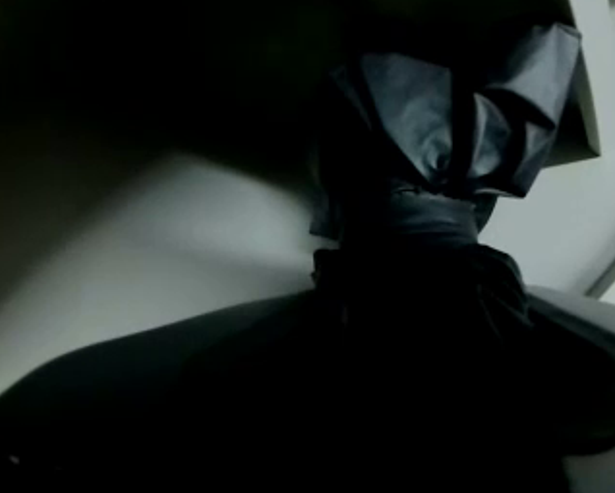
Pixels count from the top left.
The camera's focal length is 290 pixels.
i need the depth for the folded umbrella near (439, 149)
9.7 cm.
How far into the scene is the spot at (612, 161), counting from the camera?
10.4 cm.
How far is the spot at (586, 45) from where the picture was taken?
5.5 cm.
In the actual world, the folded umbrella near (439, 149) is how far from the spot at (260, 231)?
18.3 cm.
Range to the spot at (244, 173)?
29.9 cm.
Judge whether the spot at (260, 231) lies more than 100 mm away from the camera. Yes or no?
Yes.
